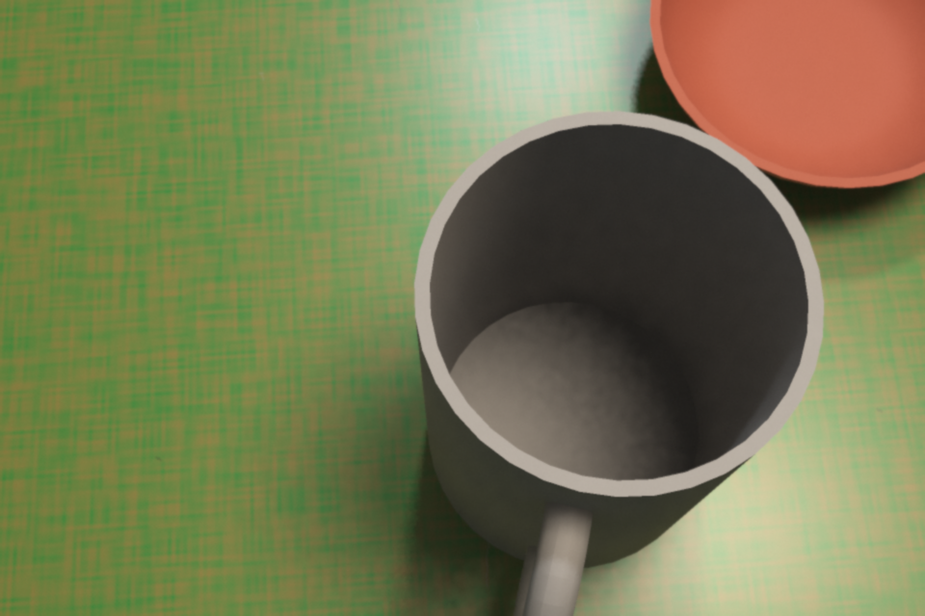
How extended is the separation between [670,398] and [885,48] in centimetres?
13.8

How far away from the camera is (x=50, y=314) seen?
1.140 feet

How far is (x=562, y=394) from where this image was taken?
0.34 m

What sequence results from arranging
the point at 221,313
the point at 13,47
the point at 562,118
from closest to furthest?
1. the point at 562,118
2. the point at 221,313
3. the point at 13,47

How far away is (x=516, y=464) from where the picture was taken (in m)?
0.22

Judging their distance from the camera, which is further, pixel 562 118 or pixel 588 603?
pixel 588 603

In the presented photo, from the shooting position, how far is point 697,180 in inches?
9.93

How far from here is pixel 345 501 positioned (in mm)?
330

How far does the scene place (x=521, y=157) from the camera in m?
0.24

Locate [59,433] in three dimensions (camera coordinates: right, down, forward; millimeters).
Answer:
(-116, 36, 336)

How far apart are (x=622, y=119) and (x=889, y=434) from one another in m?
0.15

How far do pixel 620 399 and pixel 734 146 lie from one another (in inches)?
3.14

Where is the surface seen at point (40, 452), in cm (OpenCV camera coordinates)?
(-12.0, 4.1, 33.4)

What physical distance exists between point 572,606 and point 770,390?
2.46 inches

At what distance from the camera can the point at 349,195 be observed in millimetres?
360

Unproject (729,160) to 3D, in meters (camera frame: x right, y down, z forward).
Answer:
(0.054, -0.030, 0.238)

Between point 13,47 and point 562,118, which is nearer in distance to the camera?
point 562,118

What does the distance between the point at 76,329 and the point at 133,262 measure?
2.6cm

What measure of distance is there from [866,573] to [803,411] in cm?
4.8

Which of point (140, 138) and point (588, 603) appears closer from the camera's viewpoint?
point (588, 603)

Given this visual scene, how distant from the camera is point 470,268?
0.28 meters

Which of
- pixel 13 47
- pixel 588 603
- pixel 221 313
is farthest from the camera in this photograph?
pixel 13 47

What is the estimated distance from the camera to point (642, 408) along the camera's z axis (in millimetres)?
335
